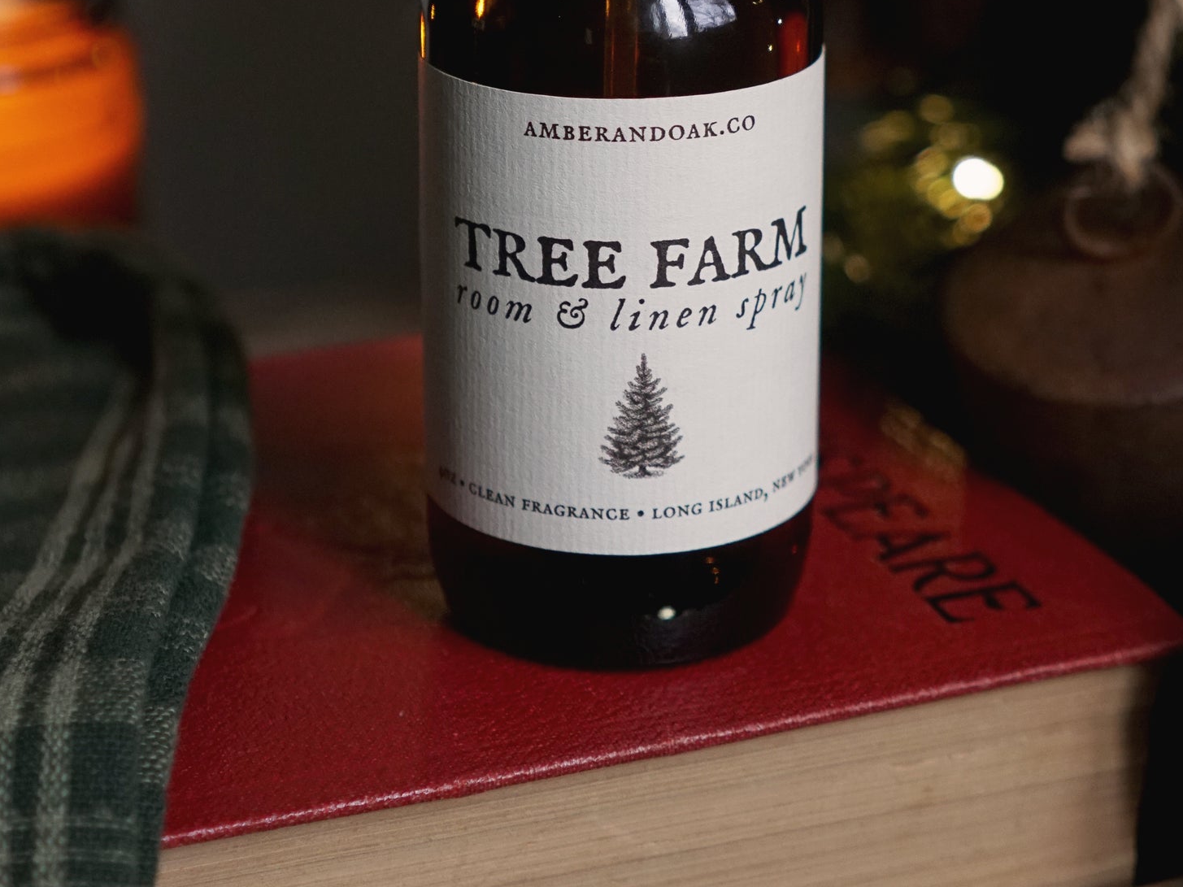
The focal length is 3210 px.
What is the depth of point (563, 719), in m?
0.392
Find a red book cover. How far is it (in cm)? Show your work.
Location: (479, 715)
Edge pixels: (202, 658), (1162, 602)
Size in the image = sqrt((1162 - 202)**2 + (658 - 602)**2) = 962 px
Actual size ~ 12.3 cm
Depth = focal length * actual size / size in the image = 3210 * 12.3 / 962 = 41.0 cm
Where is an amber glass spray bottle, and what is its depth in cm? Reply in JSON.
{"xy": [619, 149], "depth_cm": 38.7}
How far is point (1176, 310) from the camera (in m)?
0.429
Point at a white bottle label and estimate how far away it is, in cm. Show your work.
Location: (624, 310)
Edge pixels: (619, 96), (624, 552)
Size in the image = sqrt((624 - 619)**2 + (552 - 96)**2) = 456 px
Actual size ~ 5.6 cm
Depth = focal length * actual size / size in the image = 3210 * 5.6 / 456 = 39.4 cm
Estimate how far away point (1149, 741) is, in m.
0.417
